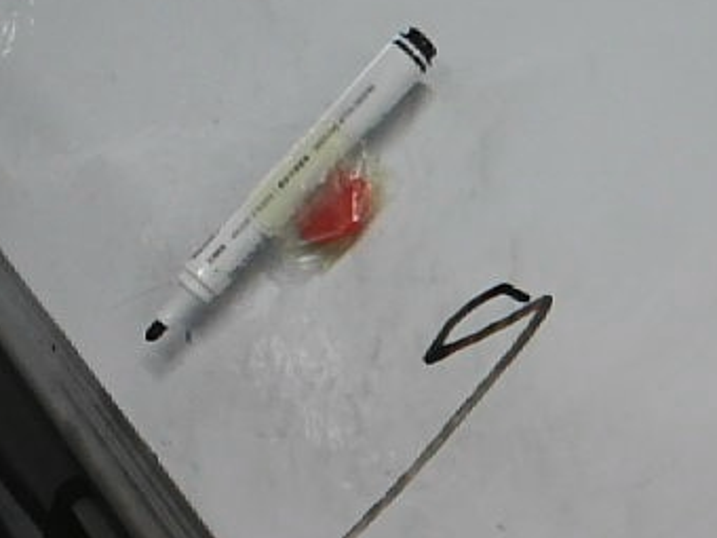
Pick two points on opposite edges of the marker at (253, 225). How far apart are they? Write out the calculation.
Real size ≈ 14.5 cm
Endpoints: (149, 341), (425, 36)
Size in the image = √((425 − 149)² + (341 − 36)²) = 411 px
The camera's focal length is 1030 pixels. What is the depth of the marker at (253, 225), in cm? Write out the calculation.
Distance from the camera = focal length × real size ÷ size in the image = 1030 × 14.5 ÷ 411 = 36.3 cm
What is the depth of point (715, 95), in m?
0.335
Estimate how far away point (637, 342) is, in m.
0.314
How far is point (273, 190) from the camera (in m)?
0.359
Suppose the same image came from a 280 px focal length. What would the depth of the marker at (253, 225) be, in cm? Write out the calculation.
Distance from the camera = focal length × real size ÷ size in the image = 280 × 14.5 ÷ 411 = 9.9 cm
